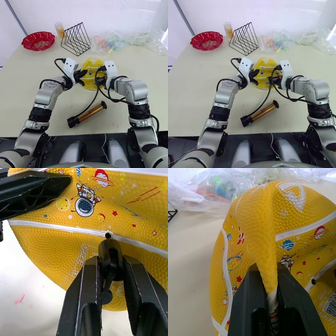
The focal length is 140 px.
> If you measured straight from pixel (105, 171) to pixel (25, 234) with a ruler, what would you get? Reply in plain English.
They're about 9.1cm apart.
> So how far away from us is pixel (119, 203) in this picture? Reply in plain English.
I'd estimate 9.4cm.
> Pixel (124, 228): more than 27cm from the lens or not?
No.
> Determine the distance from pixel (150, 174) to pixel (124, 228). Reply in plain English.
4.7cm
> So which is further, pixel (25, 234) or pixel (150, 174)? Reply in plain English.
Pixel (25, 234) is deeper.
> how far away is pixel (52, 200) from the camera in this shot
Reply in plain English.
The camera is 12.0cm from pixel (52, 200).
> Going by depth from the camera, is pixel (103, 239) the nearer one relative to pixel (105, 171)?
No.
